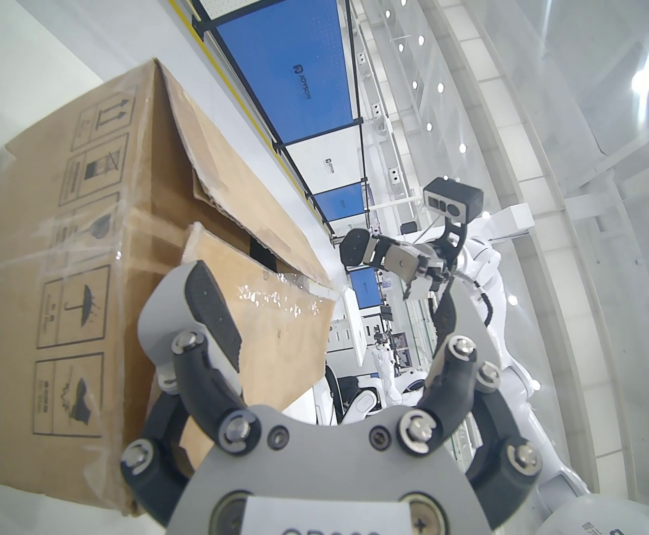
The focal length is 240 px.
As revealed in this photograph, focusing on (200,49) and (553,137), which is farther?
(553,137)

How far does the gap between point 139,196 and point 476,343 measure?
16.3 cm

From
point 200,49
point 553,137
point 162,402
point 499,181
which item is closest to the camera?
point 162,402

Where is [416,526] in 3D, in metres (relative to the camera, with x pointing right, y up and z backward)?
(0.017, -0.053, -0.046)

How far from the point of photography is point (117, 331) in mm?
94

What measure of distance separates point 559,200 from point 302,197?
506.5 cm

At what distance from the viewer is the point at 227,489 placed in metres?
0.049

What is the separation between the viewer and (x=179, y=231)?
0.140m

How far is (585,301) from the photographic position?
179.77 inches

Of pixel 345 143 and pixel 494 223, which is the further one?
pixel 494 223

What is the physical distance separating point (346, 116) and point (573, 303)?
18.512 feet

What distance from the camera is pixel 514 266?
5.435m

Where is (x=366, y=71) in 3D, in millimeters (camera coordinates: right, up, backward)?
(787, 4424, -5298)

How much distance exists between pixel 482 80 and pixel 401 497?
692.1 centimetres

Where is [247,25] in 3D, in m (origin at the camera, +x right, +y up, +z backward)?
(-0.649, 1.859, -1.742)

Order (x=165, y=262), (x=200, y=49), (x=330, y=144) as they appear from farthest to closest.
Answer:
(x=330, y=144), (x=200, y=49), (x=165, y=262)

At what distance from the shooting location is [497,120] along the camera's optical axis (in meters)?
4.777

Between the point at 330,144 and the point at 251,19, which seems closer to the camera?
the point at 251,19

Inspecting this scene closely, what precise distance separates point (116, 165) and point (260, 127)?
3052 mm

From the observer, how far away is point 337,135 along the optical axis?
3.029 meters

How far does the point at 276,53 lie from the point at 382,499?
2741 mm

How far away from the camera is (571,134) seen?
12.957 feet

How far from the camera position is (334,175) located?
3.847 metres
